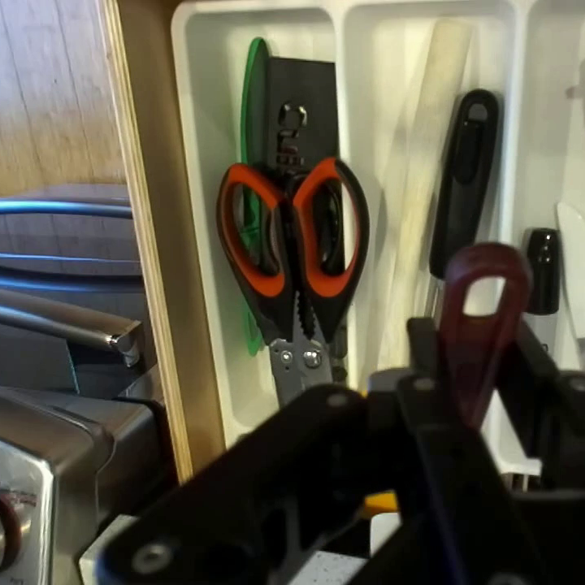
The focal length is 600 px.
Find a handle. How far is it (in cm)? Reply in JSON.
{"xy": [469, 347], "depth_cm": 15.4}
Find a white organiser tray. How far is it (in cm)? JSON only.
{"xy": [518, 162], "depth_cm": 31.3}
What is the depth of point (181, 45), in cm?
35.9
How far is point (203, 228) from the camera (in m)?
0.392
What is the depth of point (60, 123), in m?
1.444
